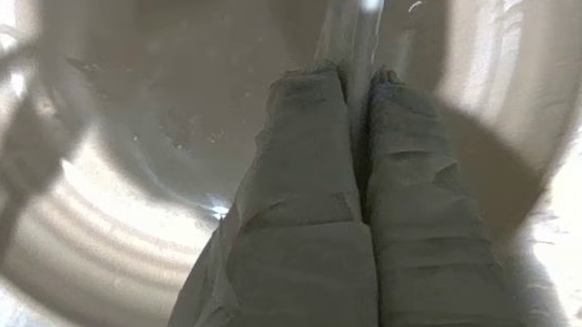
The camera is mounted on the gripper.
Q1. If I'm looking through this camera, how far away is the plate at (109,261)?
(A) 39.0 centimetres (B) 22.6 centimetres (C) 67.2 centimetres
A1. B

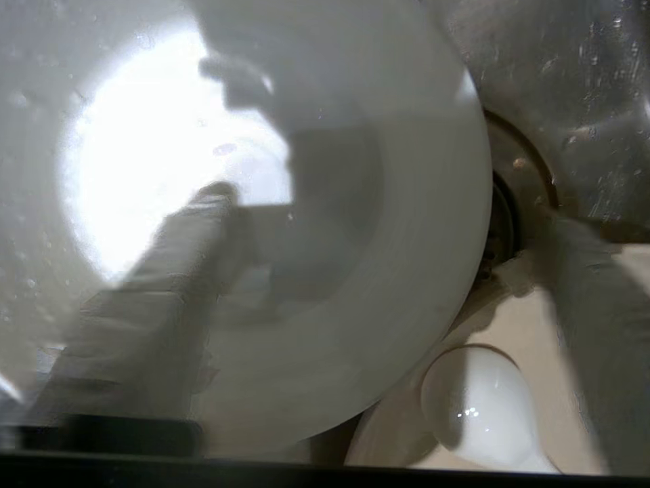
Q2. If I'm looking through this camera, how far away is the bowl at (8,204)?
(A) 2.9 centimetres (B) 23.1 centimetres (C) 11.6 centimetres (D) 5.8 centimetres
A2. C

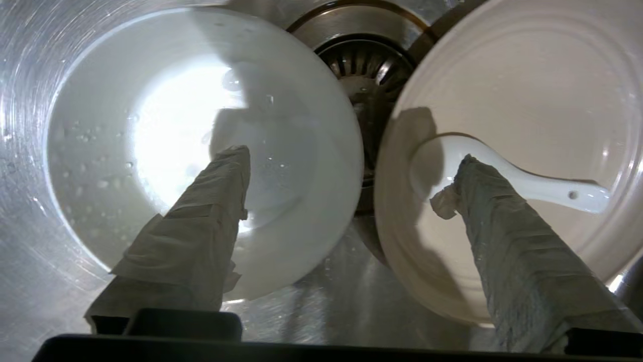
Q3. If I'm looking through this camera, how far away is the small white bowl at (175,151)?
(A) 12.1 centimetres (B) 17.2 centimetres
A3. B

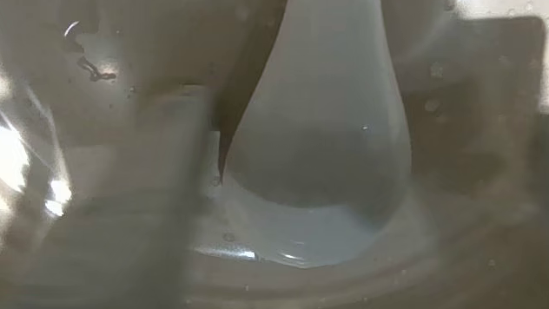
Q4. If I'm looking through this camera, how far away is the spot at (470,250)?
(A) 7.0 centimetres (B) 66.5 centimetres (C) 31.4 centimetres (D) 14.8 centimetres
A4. D

